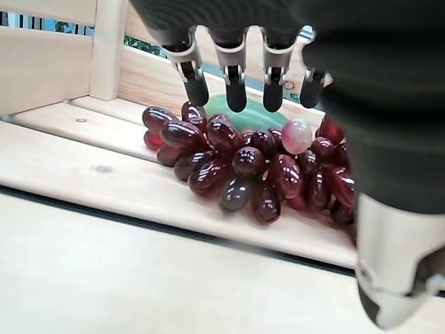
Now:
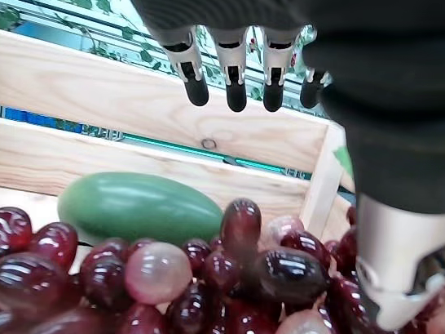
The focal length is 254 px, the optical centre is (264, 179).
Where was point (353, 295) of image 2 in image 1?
hidden
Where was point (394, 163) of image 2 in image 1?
on the gripper
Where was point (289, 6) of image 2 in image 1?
on the gripper
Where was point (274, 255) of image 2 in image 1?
hidden
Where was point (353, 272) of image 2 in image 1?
hidden
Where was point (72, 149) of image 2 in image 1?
hidden
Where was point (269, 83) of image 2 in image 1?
on the gripper
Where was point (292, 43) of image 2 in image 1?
on the gripper
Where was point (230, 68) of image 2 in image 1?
on the gripper
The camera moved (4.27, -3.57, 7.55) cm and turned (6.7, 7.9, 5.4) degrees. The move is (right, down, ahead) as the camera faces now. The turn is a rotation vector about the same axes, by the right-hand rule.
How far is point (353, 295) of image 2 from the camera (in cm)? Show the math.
Same point in image 1: hidden, so can't triangulate
Depth ≈ 10.3 cm
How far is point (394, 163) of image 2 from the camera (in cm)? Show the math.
Same point in image 1: it moves with the camera, so can't triangulate
Depth ≈ 5.6 cm
